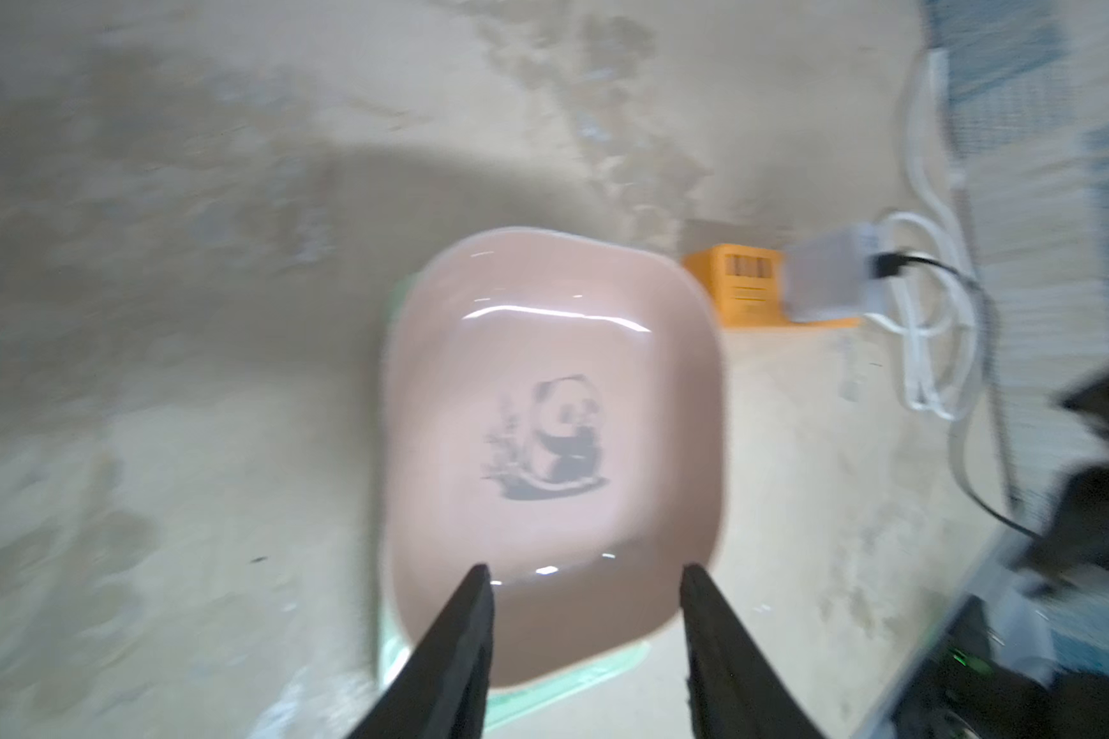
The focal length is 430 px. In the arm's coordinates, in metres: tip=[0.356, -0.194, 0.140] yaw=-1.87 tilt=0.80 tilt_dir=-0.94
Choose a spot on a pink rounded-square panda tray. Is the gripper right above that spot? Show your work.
Pink rounded-square panda tray: pixel (550, 371)
Going straight down, the gripper lands at: (465, 501)
Gap right in the image ≈ 0.038 m
Gap up in the image ≈ 0.055 m
Image right, in the arm's axes = (cos(yaw), sin(yaw)) = (cos(-1.87), sin(-1.87)) = (-0.295, -0.956)
Image up, in the arm's axes = (-sin(yaw), cos(yaw)) = (0.956, -0.295)
Move = gap right × image right + gap up × image up = 0.038 × (-0.295, -0.956) + 0.055 × (0.956, -0.295) = (0.041, -0.053) m
Target = tip + move = (0.356, -0.194) + (0.041, -0.053) = (0.397, -0.247) m
Length of the move = √(0.041² + (-0.053)²) = 0.067 m
Lined up (within 0.02 m)? 0.067 ≥ 0.02, so no
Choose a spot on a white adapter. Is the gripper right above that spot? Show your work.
White adapter: pixel (828, 278)
Going straight down, the gripper lands at: (465, 501)
Gap right in the image ≈ 0.206 m
Gap up in the image ≈ 0.112 m
Image right, in the arm's axes = (cos(yaw), sin(yaw)) = (cos(-1.87), sin(-1.87)) = (-0.295, -0.956)
Image up, in the arm's axes = (-sin(yaw), cos(yaw)) = (0.956, -0.295)
Move = gap right × image right + gap up × image up = 0.206 × (-0.295, -0.956) + 0.112 × (0.956, -0.295) = (0.046, -0.230) m
Target = tip + move = (0.356, -0.194) + (0.046, -0.230) = (0.402, -0.424) m
Length of the move = √(0.046² + (-0.230)²) = 0.235 m
Lined up (within 0.02 m)? 0.235 ≥ 0.02, so no
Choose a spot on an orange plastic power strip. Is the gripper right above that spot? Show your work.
Orange plastic power strip: pixel (742, 284)
Going straight down, the gripper lands at: (465, 501)
Gap right in the image ≈ 0.159 m
Gap up in the image ≈ 0.108 m
Image right, in the arm's axes = (cos(yaw), sin(yaw)) = (cos(-1.87), sin(-1.87)) = (-0.295, -0.956)
Image up, in the arm's axes = (-sin(yaw), cos(yaw)) = (0.956, -0.295)
Move = gap right × image right + gap up × image up = 0.159 × (-0.295, -0.956) + 0.108 × (0.956, -0.295) = (0.056, -0.184) m
Target = tip + move = (0.356, -0.194) + (0.056, -0.184) = (0.412, -0.378) m
Length of the move = √(0.056² + (-0.184)²) = 0.192 m
Lined up (within 0.02 m)? 0.192 ≥ 0.02, so no
